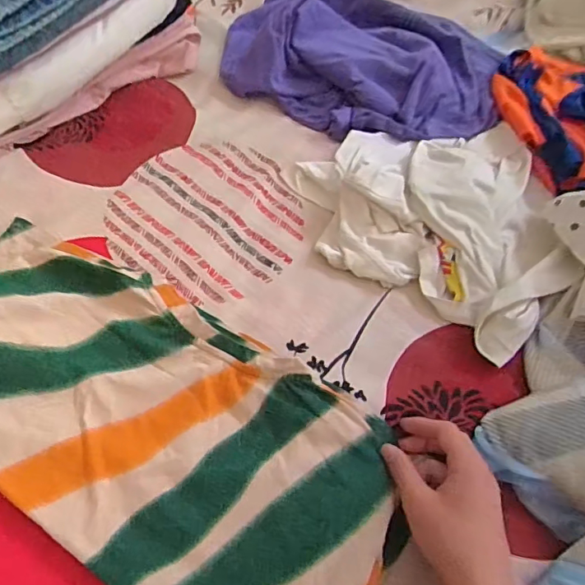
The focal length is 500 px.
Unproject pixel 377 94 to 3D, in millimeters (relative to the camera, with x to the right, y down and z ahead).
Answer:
(98, -241, 675)

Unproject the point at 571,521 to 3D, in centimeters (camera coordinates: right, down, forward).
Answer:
(22.3, 18.8, 41.3)

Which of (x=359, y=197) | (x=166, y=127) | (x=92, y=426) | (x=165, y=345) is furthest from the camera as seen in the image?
(x=166, y=127)

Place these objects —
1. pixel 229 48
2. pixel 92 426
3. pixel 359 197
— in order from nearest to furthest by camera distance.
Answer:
1. pixel 92 426
2. pixel 359 197
3. pixel 229 48

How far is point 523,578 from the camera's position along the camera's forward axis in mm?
381

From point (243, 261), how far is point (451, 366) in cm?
23.8

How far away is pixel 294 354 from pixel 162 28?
0.47 metres

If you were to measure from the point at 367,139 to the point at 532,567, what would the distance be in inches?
19.45

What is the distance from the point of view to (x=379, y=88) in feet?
2.22

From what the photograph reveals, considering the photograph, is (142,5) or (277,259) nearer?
(277,259)

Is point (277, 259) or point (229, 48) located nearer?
point (277, 259)

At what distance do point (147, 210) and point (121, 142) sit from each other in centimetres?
11.4

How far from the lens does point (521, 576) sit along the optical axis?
1.246 ft

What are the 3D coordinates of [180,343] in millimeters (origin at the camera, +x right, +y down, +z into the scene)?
(-110, 50, 465)

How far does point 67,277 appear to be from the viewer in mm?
475

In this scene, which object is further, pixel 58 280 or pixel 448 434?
pixel 58 280

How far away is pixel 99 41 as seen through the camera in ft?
1.93

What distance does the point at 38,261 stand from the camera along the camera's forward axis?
1.580 feet

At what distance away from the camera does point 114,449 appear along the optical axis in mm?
396

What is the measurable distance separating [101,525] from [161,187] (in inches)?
15.11

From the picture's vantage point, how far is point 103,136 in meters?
0.62

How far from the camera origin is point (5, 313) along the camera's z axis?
43.3 centimetres

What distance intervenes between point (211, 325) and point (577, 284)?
37.9 cm
